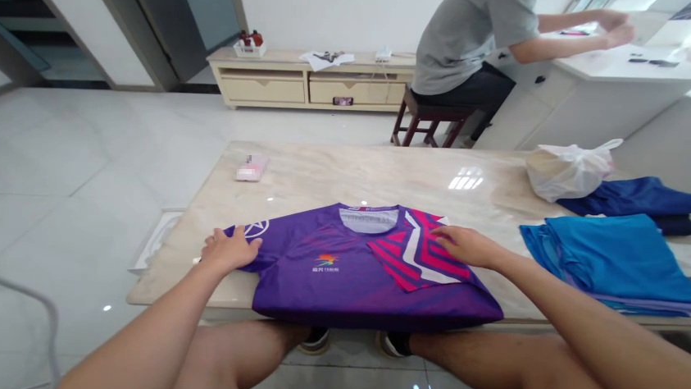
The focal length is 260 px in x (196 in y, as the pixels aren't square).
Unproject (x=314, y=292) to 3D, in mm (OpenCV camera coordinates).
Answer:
(-62, 255, 478)

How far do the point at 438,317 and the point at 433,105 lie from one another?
116.3 centimetres

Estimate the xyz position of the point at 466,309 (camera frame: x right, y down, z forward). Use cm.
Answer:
(22.5, 28.6, 46.9)

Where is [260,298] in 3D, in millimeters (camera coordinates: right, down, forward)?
(-163, 263, 457)

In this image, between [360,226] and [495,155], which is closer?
[360,226]

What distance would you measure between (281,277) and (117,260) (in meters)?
1.39

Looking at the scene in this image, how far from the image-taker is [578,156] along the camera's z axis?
68.9 cm

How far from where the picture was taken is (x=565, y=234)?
58.9cm

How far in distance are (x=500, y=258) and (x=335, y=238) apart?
322 millimetres

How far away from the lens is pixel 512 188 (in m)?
0.78

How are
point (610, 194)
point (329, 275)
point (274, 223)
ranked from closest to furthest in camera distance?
1. point (329, 275)
2. point (274, 223)
3. point (610, 194)

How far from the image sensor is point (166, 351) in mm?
222

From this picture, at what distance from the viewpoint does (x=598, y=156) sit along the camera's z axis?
0.69 metres

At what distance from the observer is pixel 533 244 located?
0.61 meters

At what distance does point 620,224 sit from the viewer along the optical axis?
583 mm

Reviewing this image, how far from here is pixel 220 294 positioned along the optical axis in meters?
0.46

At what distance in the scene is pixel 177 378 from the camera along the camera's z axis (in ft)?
0.72

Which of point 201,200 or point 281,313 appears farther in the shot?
point 201,200

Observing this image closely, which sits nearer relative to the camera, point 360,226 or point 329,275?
point 329,275

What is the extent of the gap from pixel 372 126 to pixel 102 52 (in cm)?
219.3

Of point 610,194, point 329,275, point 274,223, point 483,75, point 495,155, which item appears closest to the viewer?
point 329,275

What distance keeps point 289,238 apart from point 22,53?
4.06m

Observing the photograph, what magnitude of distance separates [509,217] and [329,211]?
0.47m
